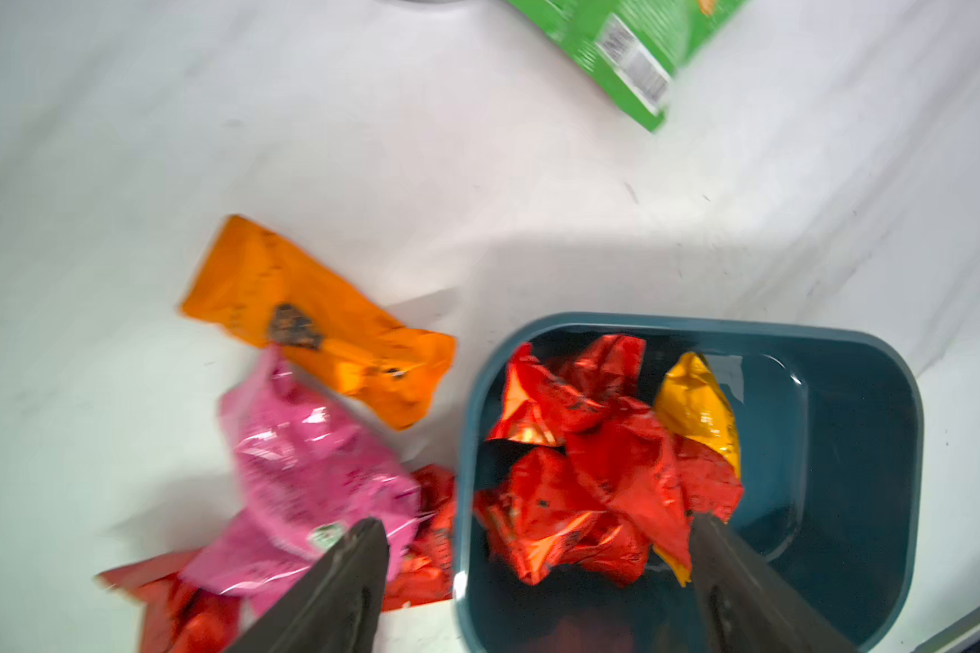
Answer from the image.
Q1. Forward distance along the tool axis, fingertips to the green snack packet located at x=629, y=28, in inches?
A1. 6.3

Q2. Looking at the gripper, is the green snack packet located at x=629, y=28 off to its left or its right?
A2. right

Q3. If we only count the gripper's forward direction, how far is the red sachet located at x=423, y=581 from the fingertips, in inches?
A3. 2.0

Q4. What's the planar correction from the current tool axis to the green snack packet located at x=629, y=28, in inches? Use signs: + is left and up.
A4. -2.2, 4.8

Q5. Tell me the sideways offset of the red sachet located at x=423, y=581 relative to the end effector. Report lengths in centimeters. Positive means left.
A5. 4.7

